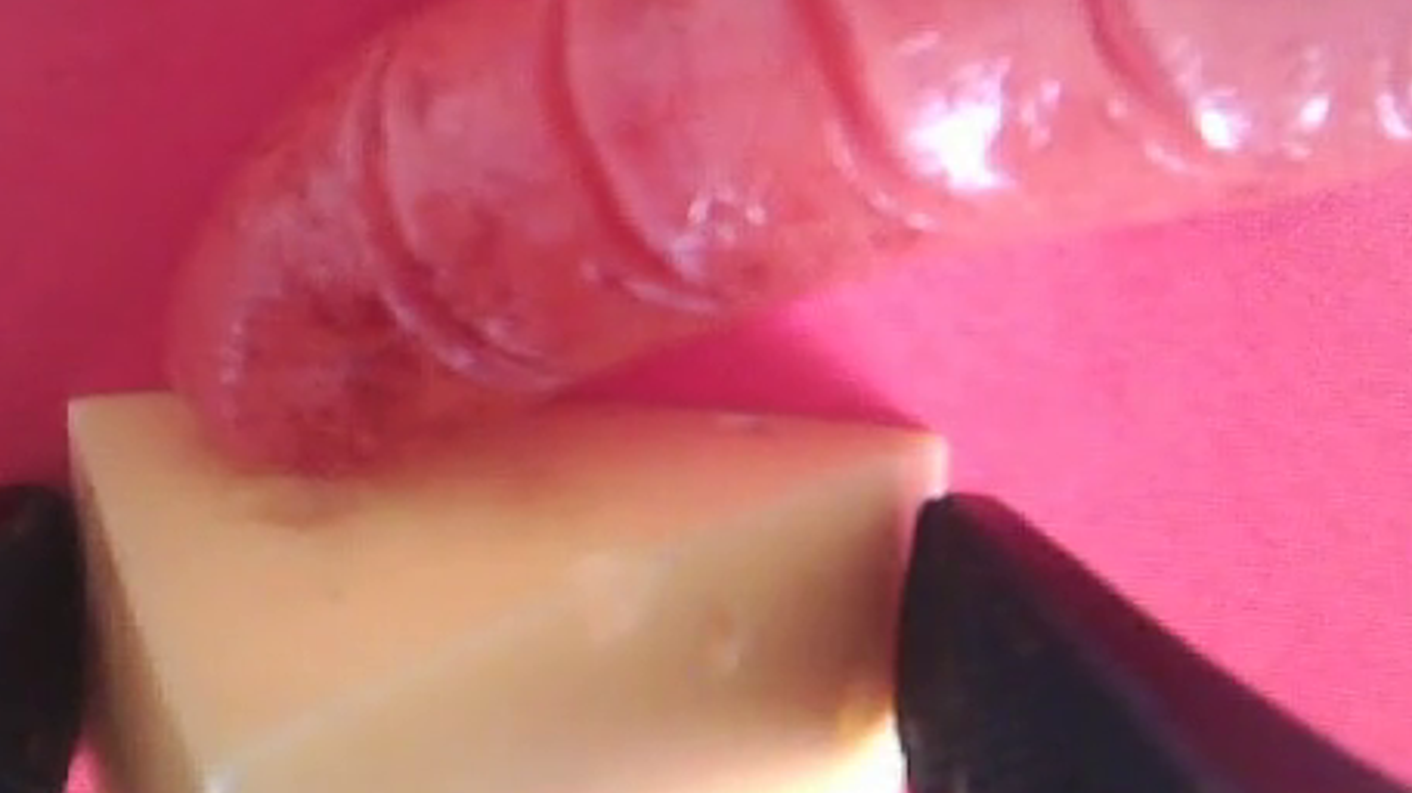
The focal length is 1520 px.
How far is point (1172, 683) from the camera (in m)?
0.08
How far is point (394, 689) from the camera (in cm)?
8.5
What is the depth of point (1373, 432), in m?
0.12
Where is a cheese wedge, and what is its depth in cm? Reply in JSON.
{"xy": [521, 704], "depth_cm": 9.0}
